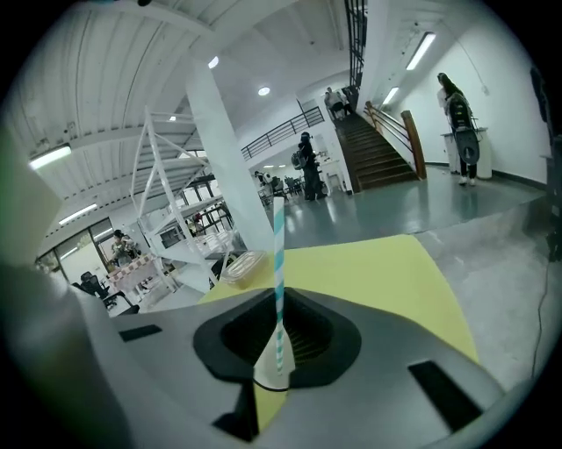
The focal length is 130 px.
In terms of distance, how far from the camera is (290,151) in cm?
638.1

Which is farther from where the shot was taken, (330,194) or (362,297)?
(330,194)

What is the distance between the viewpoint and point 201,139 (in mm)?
1022

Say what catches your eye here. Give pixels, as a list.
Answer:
- striped straw [277, 255]

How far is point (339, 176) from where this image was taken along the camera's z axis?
2919mm

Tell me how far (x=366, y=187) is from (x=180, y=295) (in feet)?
12.853

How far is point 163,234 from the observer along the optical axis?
13.505 feet

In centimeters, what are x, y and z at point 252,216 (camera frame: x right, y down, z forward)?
(-25.7, -5.9, 122.4)

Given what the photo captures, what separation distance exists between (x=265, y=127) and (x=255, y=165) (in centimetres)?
216.3

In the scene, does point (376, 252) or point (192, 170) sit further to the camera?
point (192, 170)

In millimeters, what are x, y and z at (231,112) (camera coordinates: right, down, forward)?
(-2474, -5615, 5412)

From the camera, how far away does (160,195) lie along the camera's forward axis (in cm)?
146.0

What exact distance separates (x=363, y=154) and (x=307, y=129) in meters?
3.755

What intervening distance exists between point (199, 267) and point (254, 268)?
7.274 feet

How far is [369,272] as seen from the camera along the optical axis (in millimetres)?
262

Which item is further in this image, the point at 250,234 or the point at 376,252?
the point at 250,234

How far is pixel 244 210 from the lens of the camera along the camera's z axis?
3.872 feet

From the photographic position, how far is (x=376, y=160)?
2467 millimetres
